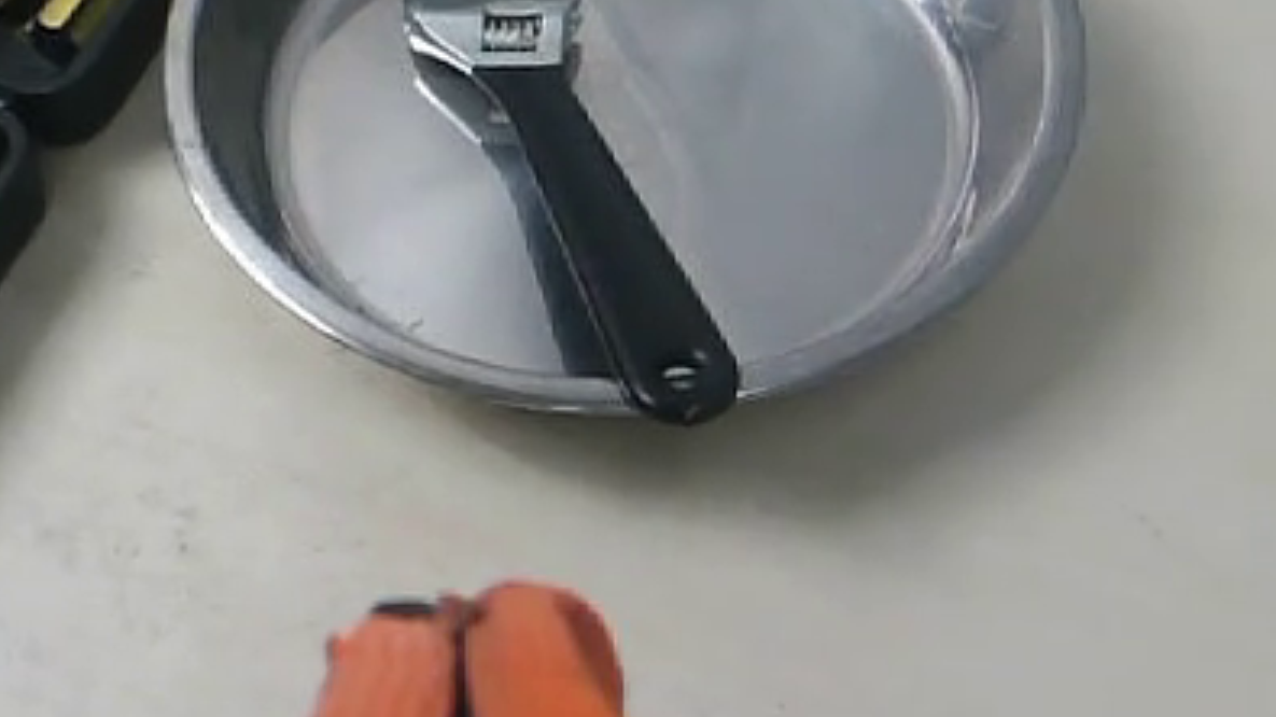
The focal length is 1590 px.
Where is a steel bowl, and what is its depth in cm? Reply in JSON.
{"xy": [831, 79], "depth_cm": 45.0}
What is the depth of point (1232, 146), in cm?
42.8
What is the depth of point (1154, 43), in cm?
45.0
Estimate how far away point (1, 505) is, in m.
0.391
